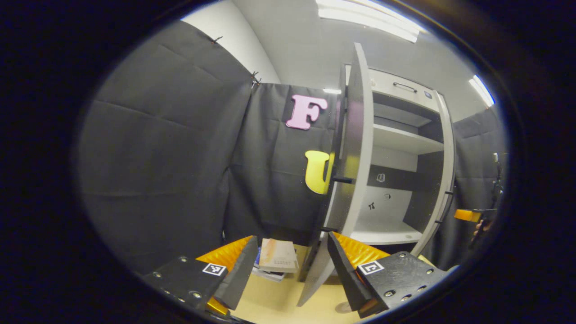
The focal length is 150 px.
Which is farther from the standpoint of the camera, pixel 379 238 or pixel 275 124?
pixel 275 124

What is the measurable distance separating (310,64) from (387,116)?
6.379 feet

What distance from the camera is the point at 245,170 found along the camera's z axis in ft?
3.29

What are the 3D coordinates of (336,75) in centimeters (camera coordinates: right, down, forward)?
(84.2, -175.8, 193.9)

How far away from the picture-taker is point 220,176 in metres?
0.91

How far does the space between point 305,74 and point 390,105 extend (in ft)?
7.29

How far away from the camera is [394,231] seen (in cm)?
48.8

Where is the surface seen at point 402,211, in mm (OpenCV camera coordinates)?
(697, 320, 619)

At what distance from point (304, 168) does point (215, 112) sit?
30.18 inches

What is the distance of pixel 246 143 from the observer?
102.4 centimetres

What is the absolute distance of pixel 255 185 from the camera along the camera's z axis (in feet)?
3.31

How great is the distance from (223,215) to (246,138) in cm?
69.0

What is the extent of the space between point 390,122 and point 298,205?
892 mm

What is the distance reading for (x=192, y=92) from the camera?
1.892ft

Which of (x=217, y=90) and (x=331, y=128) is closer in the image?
(x=217, y=90)

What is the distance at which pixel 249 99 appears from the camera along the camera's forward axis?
3.535 feet

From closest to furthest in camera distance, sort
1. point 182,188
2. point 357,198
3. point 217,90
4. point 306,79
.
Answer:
point 357,198
point 182,188
point 217,90
point 306,79

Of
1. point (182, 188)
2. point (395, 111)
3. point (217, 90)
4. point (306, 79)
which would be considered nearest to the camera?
point (395, 111)

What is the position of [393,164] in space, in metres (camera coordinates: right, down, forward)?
(0.601, -0.004, 0.654)

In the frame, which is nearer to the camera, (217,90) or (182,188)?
(182,188)

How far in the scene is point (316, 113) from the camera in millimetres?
1085

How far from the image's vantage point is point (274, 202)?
1025 mm

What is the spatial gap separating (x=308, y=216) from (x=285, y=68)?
8.453 feet
